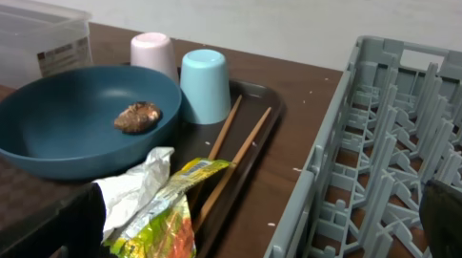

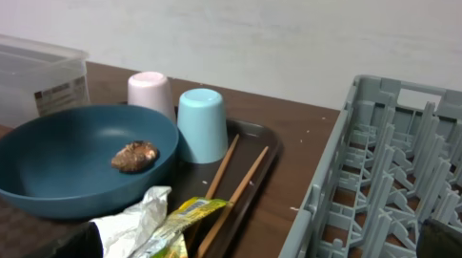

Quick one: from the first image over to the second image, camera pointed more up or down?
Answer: up
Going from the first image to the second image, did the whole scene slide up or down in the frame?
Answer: down
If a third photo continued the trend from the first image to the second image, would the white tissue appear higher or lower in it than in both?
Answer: lower
